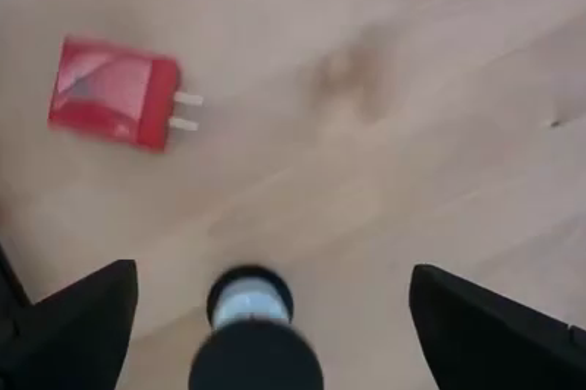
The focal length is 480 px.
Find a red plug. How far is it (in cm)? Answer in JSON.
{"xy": [116, 94], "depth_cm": 23.1}
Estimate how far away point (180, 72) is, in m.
0.26
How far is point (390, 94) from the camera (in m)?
0.26
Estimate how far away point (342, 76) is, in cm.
25.4
